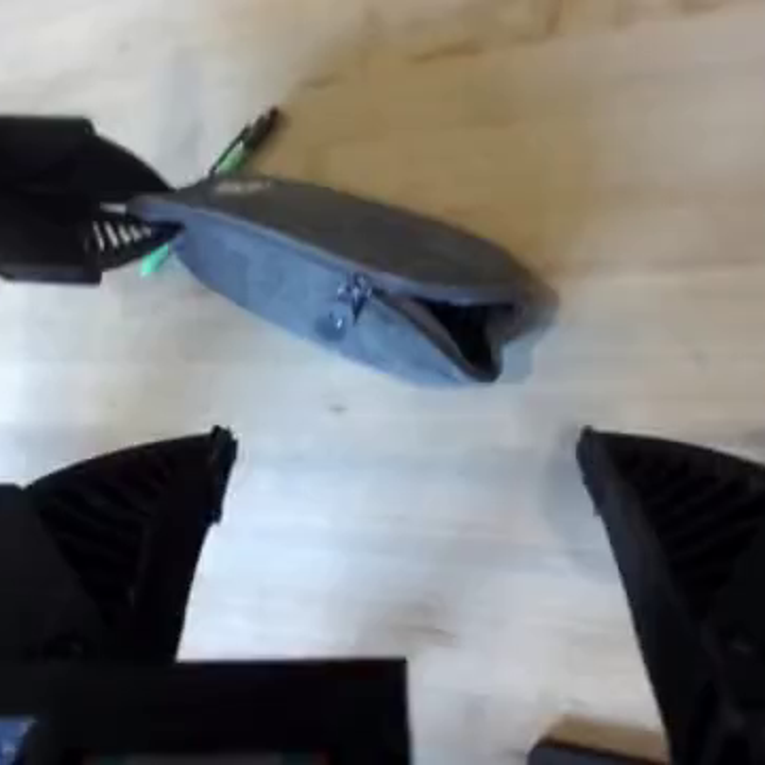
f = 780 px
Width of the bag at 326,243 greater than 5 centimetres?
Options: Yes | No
Yes
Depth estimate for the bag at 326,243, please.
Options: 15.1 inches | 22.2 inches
15.1 inches
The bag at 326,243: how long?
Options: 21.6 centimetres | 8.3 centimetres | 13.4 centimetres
21.6 centimetres
